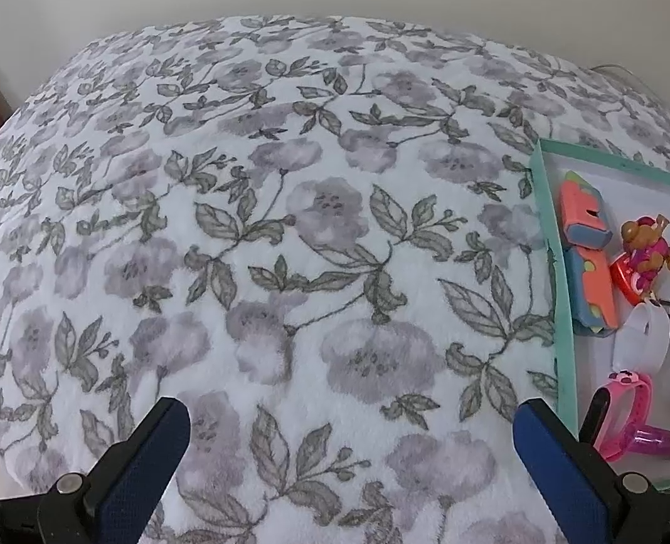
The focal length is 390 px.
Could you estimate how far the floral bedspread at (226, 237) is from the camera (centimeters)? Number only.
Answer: 29.8
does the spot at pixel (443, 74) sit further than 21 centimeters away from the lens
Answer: yes
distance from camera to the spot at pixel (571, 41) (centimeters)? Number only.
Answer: 41.5
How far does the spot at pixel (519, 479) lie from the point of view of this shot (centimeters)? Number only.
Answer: 19.3
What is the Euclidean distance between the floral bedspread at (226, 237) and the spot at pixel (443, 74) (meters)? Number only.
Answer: 0.311
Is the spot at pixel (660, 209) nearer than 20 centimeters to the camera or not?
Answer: no
